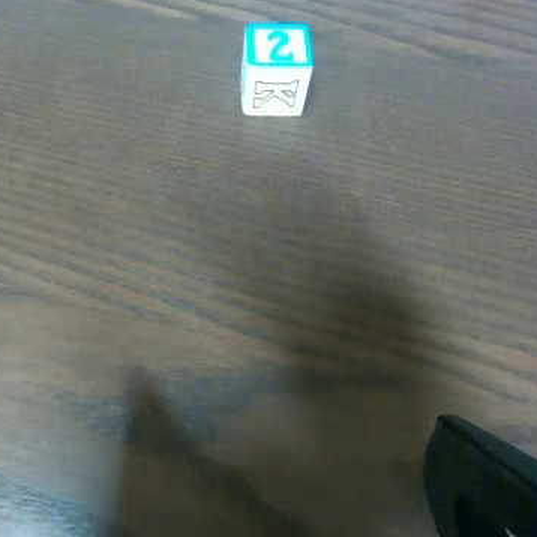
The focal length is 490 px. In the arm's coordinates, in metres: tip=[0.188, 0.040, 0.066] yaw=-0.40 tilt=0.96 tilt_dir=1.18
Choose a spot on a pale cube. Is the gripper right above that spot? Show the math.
Pale cube: at (276, 50)
Spot straight below the gripper: (196, 478)
Offset right in the picture: about 0.034 m
Offset up in the picture: about 0.173 m
Picture right, in the arm's axes = (cos(yaw), sin(yaw)) = (cos(-0.40), sin(-0.40)) = (0.921, -0.389)
Picture up, in the arm's axes = (-sin(yaw), cos(yaw)) = (0.389, 0.921)
Move = offset right * picture right + offset up * picture up = 0.034 * (0.921, -0.389) + 0.173 * (0.389, 0.921) = (0.099, 0.146) m
Target = tip + move = (0.188, 0.040) + (0.099, 0.146) = (0.287, 0.186) m
Length of the move = sqrt(0.099^2 + 0.146^2) = 0.176 m
Lined up (within 0.02 m)? 0.176 >= 0.02, so no
